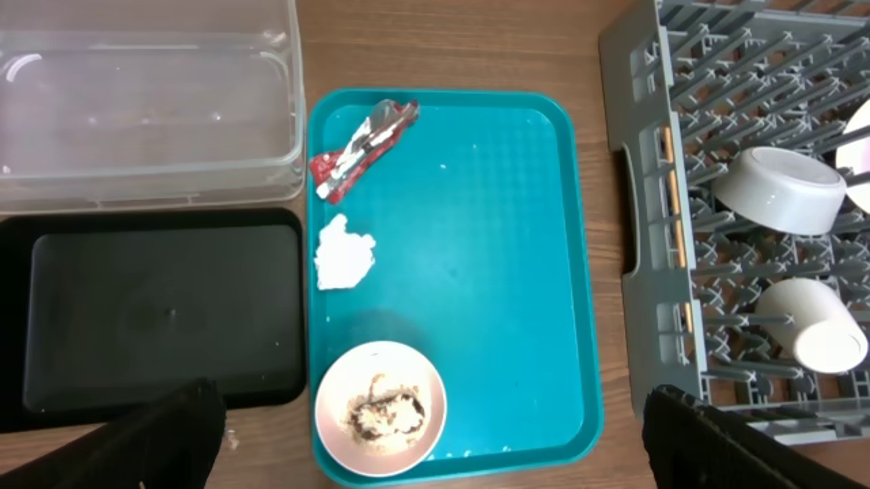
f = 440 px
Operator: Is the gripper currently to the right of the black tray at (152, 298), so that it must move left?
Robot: yes
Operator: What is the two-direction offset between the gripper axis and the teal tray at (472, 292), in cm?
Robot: right by 3.9 centimetres / down by 18.7 centimetres
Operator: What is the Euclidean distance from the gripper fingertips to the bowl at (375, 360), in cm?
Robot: 35.1 centimetres
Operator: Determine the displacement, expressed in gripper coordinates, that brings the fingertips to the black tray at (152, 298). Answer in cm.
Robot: left by 27.8 centimetres / down by 16.3 centimetres / forward by 29.2 centimetres
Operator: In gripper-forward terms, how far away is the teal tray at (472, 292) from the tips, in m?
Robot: 0.341 metres
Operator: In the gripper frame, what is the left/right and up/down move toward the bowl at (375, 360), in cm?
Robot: left by 5.9 centimetres / down by 21.9 centimetres
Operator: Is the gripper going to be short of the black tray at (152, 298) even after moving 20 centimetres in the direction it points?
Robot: yes
